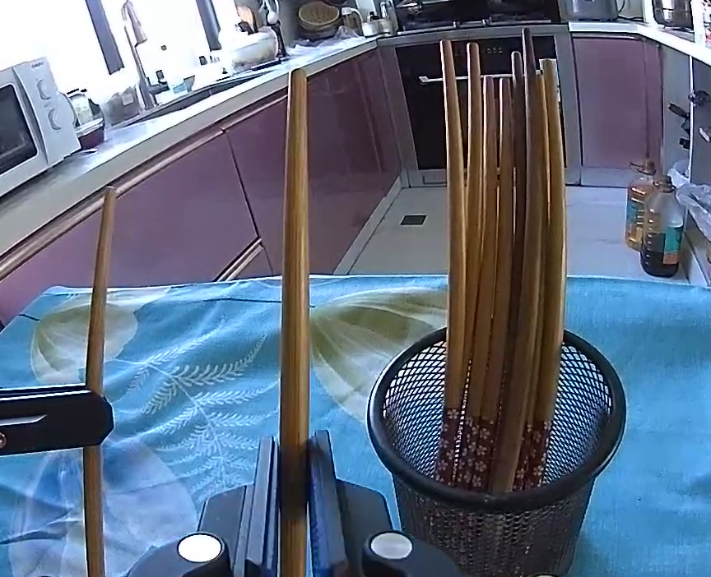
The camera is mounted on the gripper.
distance from the cup at (499, 499) to the surface at (173, 57) (m) = 1.894
distance from the surface at (555, 42) to the surface at (18, 120) (m) = 2.039
distance from the surface at (327, 362) to the surface at (260, 329) (m) = 0.063
